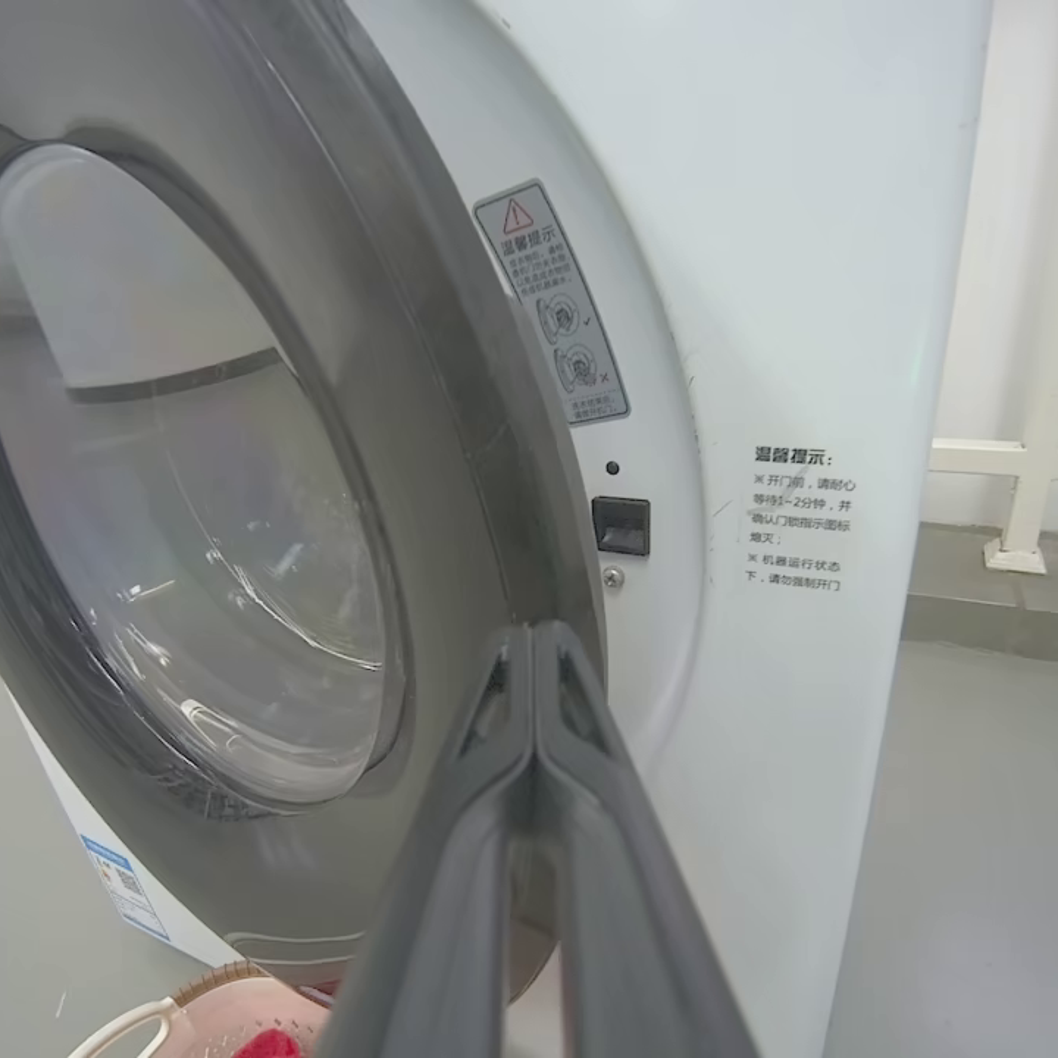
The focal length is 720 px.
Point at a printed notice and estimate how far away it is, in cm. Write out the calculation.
Location: (519, 222)
Edges: (506, 193), (607, 418)
Size in pixels = √((607 − 506)² + (418 − 193)²) = 247 px
True size ≈ 8.4 cm
Depth = focal length × true size ÷ size in pixels = 720 × 8.4 ÷ 247 = 24.5 cm
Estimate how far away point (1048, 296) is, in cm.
97.2
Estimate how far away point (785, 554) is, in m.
0.235
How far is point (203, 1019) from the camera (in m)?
0.490
